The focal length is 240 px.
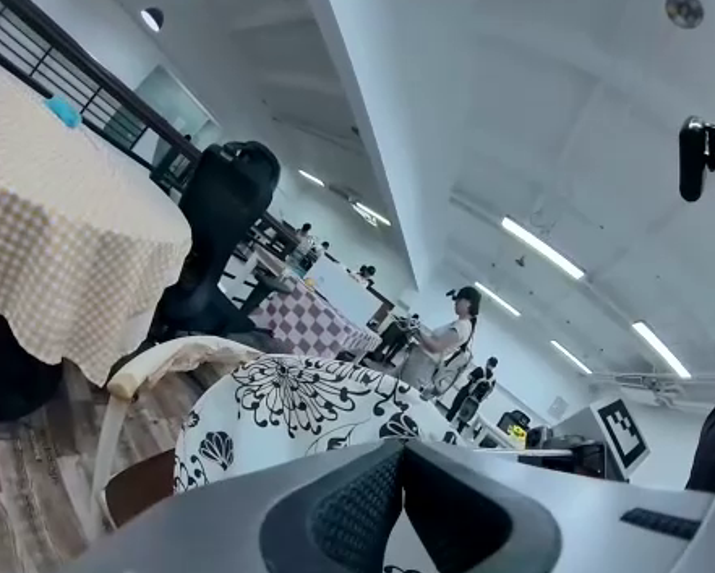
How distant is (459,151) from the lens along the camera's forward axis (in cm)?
332.8

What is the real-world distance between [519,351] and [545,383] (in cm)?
99.9

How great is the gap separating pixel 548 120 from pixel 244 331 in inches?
133.59

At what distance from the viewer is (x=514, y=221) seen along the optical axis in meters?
2.644

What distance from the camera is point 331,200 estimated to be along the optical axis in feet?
21.699

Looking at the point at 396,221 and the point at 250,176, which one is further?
the point at 396,221

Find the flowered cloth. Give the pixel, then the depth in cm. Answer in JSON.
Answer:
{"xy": [282, 396], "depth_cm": 19.3}

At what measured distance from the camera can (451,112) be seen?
2.584m

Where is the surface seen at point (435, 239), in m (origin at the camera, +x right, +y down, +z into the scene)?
(1.602, -1.016, 4.958)

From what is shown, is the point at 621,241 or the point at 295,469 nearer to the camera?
the point at 295,469

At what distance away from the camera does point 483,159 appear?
3.122 meters

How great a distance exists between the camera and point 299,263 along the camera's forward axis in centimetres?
194.7

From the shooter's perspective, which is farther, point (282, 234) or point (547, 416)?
point (547, 416)

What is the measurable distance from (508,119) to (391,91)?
5.099ft

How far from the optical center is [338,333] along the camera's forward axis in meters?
1.465

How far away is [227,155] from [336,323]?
102.6cm

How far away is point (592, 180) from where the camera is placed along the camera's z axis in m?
1.991

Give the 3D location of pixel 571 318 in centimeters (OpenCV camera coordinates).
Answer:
(448.4, 56.9, 396.1)
